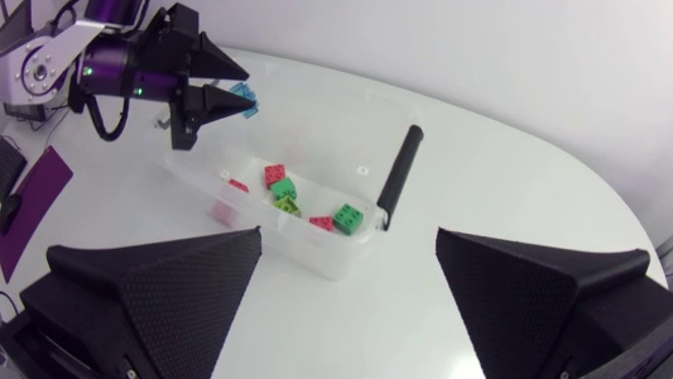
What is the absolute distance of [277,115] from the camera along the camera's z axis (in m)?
0.41

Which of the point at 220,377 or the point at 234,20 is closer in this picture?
the point at 220,377

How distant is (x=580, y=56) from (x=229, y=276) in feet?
2.11

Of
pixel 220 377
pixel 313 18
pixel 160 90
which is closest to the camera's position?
pixel 160 90

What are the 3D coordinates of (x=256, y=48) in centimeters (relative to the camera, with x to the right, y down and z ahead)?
(-22.8, -38.8, 71.3)

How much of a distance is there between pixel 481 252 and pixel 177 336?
0.271ft

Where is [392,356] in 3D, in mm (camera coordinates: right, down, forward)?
(64, 207, 305)

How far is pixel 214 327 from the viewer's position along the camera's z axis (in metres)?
0.07

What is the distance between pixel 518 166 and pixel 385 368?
43.8 centimetres

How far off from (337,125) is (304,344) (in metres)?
0.28

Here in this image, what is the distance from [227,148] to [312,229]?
1.166ft

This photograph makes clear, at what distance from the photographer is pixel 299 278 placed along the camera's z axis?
0.37 m

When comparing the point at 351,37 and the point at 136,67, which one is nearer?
the point at 136,67

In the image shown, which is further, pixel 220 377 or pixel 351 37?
pixel 351 37

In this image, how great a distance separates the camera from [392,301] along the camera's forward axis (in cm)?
34.8

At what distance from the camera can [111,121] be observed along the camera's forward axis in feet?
1.82

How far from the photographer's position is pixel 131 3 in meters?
0.18

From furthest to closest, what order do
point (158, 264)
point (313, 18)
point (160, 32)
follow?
point (313, 18)
point (160, 32)
point (158, 264)

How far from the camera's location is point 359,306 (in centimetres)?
34.5

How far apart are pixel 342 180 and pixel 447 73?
1.147ft

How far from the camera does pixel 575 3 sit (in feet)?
0.96

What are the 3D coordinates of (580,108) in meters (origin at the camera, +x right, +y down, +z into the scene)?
(0.529, -0.164, 0.439)

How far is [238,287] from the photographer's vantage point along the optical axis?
0.09m
